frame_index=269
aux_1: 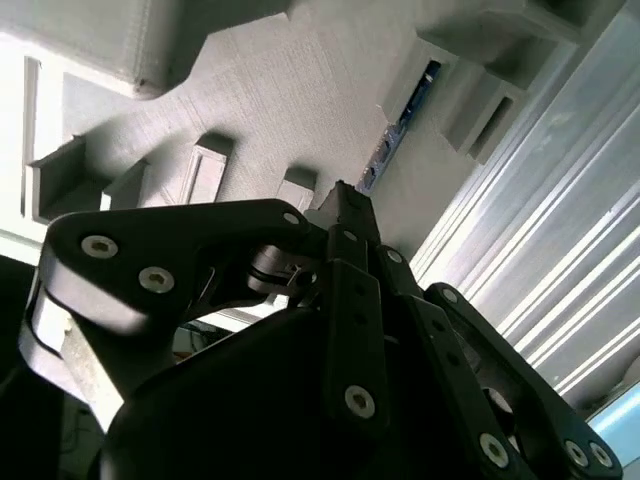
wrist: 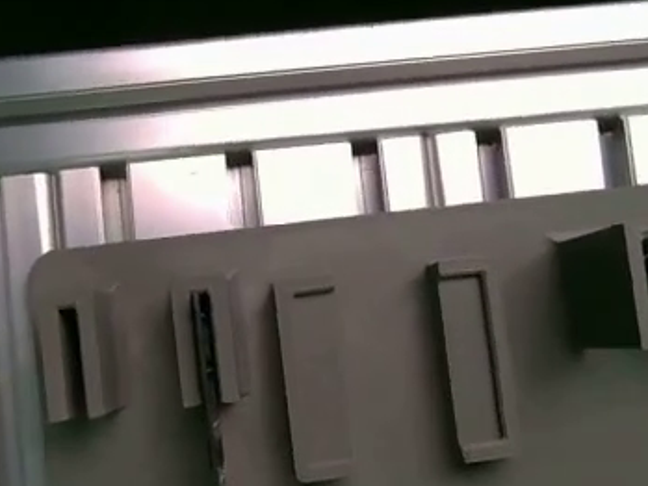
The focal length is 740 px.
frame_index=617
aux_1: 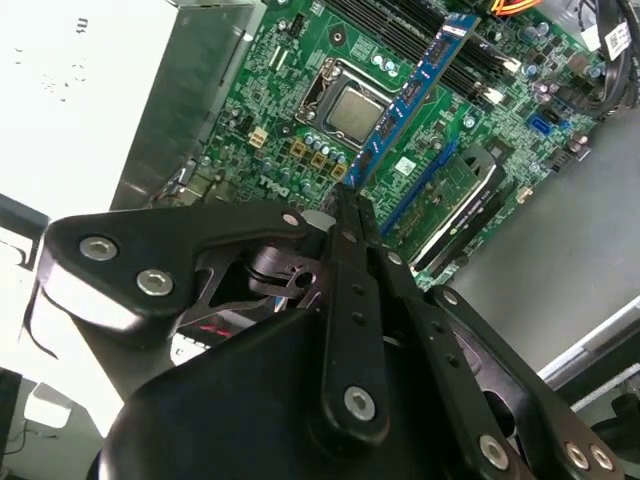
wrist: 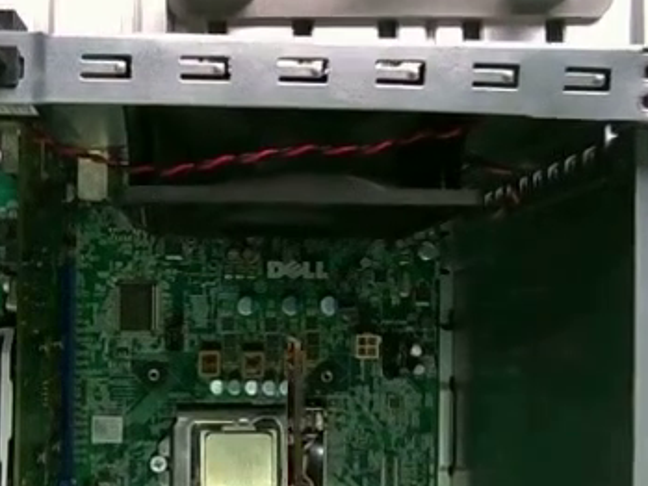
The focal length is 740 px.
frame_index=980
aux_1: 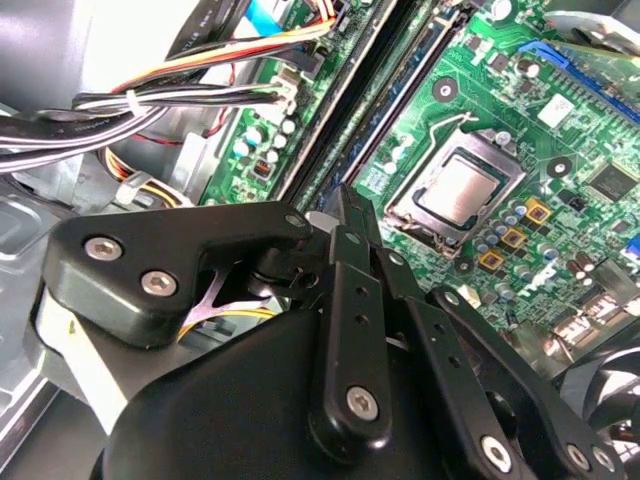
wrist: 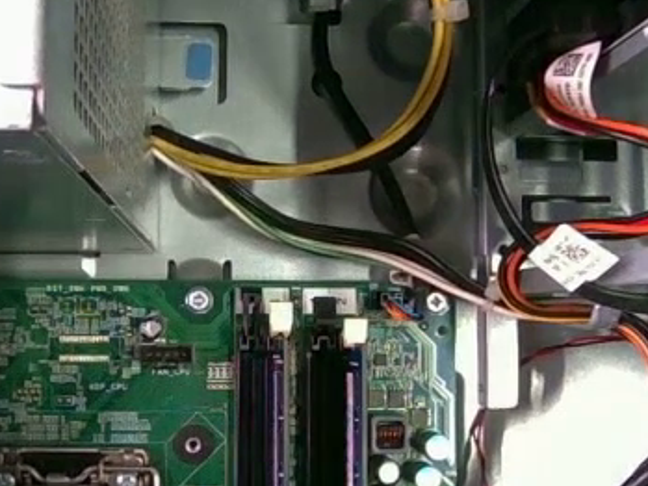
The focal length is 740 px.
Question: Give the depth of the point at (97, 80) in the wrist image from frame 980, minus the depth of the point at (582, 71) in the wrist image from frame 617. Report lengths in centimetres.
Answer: -5.6 centimeters

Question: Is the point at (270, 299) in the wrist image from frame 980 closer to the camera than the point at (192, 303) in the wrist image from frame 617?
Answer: yes

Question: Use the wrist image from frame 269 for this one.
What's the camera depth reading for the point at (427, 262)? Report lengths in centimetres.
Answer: 22.7 centimeters

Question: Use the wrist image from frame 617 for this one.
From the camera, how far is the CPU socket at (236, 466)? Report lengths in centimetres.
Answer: 30.6 centimeters

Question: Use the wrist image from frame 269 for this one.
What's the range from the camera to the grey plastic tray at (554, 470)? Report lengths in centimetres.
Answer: 22.3 centimeters

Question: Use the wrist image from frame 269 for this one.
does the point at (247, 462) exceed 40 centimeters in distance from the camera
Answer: no

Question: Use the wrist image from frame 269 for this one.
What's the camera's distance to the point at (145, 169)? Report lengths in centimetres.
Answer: 22.6 centimeters

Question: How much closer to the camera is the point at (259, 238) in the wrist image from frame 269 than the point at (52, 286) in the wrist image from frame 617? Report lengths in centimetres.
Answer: 5.3 centimeters

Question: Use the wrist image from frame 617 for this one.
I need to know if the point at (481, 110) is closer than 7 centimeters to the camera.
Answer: no

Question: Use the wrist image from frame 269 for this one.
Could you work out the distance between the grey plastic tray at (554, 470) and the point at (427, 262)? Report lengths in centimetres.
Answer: 7.3 centimeters

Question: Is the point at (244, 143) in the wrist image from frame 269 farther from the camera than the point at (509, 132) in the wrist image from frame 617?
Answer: yes

